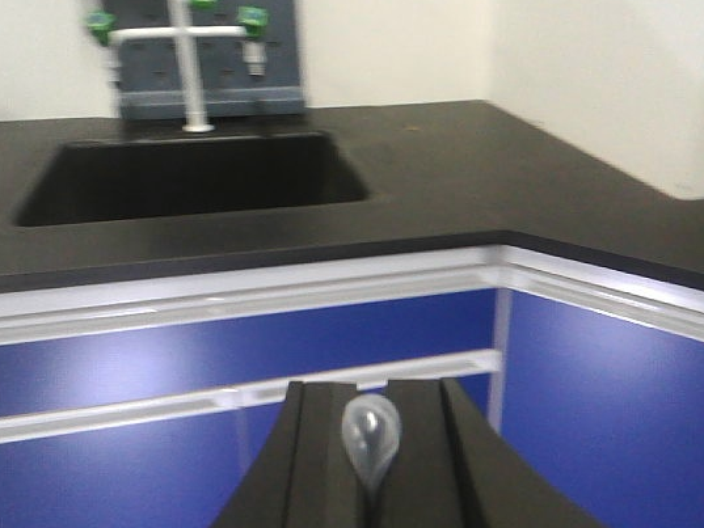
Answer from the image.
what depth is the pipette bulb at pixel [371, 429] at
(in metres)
Roughly 0.103 m.
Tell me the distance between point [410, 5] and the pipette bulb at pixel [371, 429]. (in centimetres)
About 144.7 cm apart.
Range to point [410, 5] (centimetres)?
The camera is 141.6 cm from point [410, 5].
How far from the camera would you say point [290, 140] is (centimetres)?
Point [290, 140] sits about 127.5 cm away.
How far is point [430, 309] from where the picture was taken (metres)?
I'd say 0.911 m.
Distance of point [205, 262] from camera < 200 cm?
yes
